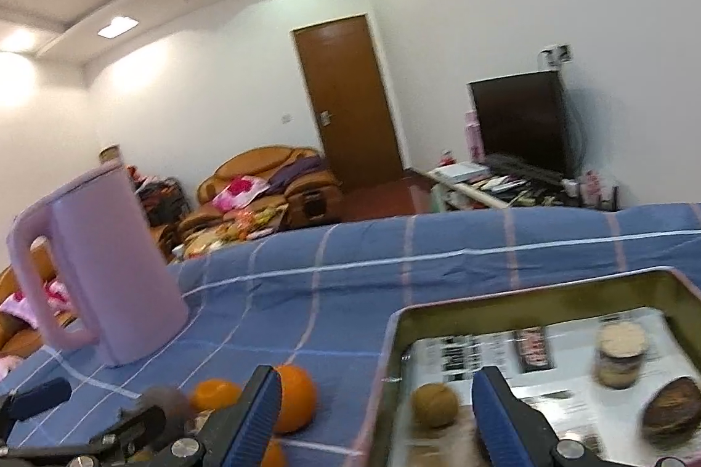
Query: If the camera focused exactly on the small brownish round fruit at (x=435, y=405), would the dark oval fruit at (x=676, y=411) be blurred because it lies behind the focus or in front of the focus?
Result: In front of the focus.
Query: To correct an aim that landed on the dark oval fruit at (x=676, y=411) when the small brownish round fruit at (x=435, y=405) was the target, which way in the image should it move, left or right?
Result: Left.
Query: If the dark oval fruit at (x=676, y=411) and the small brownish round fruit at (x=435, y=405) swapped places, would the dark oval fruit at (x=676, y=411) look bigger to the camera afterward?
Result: No.
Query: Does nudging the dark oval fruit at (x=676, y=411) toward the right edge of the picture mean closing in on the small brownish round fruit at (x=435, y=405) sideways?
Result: No.
